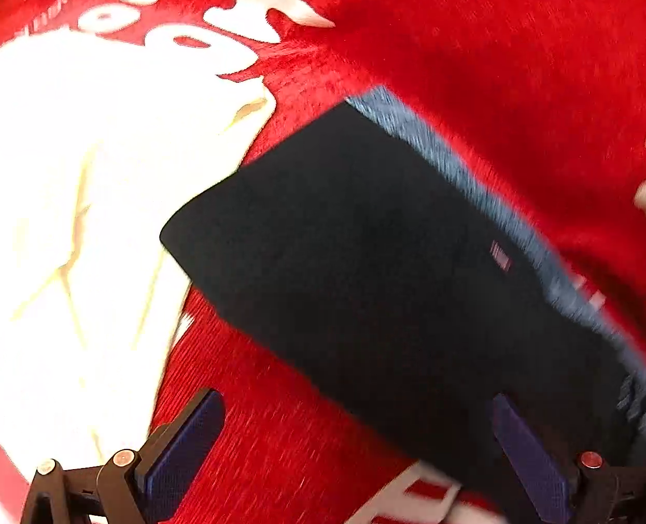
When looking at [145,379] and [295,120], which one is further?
[295,120]

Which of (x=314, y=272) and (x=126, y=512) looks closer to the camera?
(x=126, y=512)

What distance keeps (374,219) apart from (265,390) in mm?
122

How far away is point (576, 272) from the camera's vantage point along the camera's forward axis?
27.0cm

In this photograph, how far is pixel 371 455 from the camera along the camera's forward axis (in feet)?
0.545

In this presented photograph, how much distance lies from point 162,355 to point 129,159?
0.448ft

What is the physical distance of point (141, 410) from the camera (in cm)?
14.3

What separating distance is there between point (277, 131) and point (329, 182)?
0.210ft

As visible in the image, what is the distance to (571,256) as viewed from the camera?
0.274 m

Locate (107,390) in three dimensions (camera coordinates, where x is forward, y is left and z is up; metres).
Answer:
(0.140, 0.126, -0.069)

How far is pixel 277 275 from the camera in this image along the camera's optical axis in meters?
0.168

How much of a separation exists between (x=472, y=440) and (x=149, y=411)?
0.662 ft

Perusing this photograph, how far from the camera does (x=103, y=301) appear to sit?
0.156 meters

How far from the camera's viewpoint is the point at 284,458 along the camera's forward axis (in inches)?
6.10

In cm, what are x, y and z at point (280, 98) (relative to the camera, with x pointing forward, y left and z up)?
(22.9, 3.6, 13.2)

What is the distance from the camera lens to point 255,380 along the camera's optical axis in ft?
0.543

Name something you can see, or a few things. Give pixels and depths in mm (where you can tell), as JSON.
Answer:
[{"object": "cream-white cloth", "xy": [42, 235]}, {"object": "red blanket", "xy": [508, 74], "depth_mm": 221}]

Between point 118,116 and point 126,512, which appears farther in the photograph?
point 118,116
